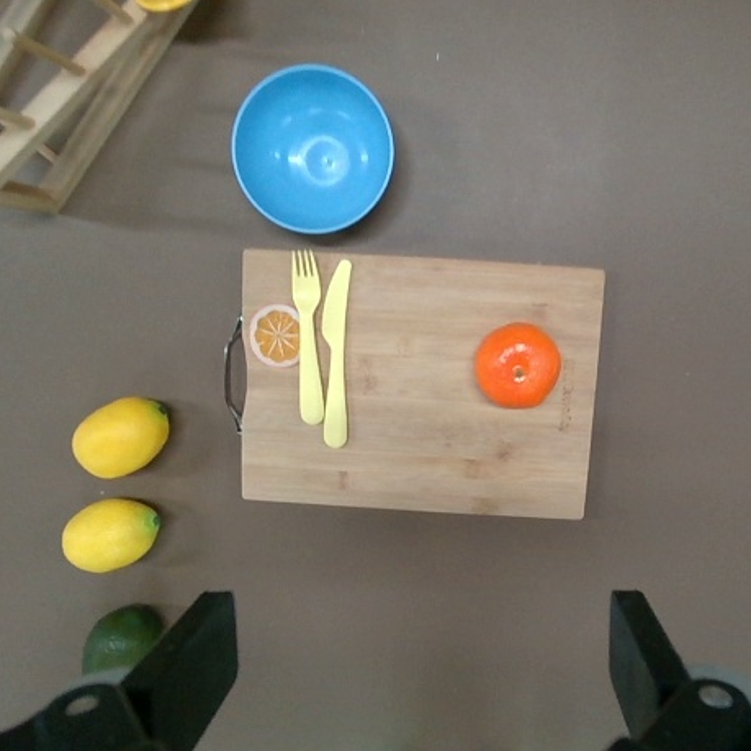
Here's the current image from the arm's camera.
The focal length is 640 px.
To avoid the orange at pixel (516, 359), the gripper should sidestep left.
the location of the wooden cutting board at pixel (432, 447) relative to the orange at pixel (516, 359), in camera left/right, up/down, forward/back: 7 cm to the left, 8 cm down and 7 cm forward
